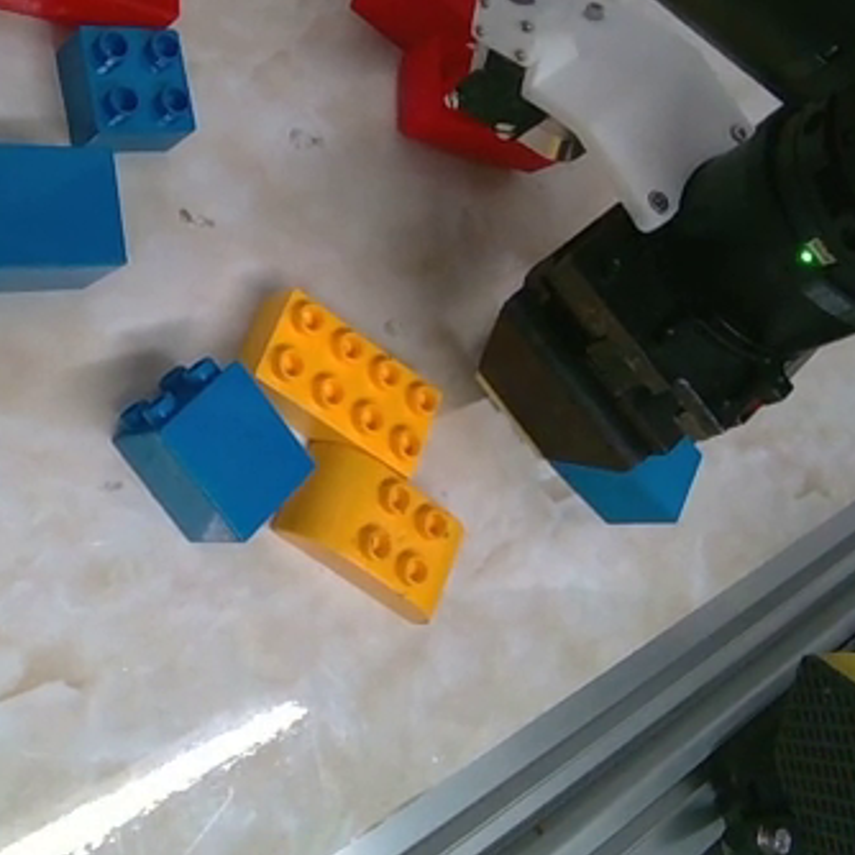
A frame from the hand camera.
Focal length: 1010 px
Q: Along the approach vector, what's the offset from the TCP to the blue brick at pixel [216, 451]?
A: 0.156 meters
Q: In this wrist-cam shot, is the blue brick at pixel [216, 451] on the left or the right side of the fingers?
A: left
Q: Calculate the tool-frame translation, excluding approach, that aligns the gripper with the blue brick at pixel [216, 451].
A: 0.021 meters to the left, 0.074 meters down
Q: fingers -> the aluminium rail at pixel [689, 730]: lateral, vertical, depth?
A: 0.156 meters to the right, 0.242 meters down, 0.216 meters forward
